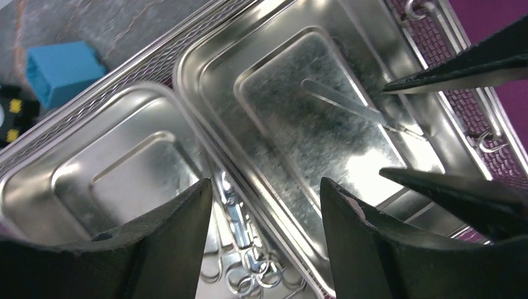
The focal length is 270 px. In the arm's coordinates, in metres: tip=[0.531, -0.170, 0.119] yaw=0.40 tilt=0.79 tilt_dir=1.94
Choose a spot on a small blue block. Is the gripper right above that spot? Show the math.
Small blue block: pixel (65, 68)
Going straight down, the gripper lands at: (263, 160)
Offset right in the image ~ -0.152 m
Offset up in the image ~ 0.077 m
Image right, in the arm's axes = (cos(yaw), sin(yaw)) = (cos(0.40), sin(0.40)) = (0.921, 0.389)
Image up, in the arm's axes = (-sin(yaw), cos(yaw)) = (-0.389, 0.921)
Move = offset right * image right + offset up * image up = -0.152 * (0.921, 0.389) + 0.077 * (-0.389, 0.921) = (-0.170, 0.012) m
New position = tip + move = (0.531, -0.170) + (-0.170, 0.012) = (0.361, -0.158) m
Distance to move = sqrt((-0.170)**2 + 0.012**2) = 0.170 m
Lined up (within 0.02 m)? 0.170 >= 0.02, so no
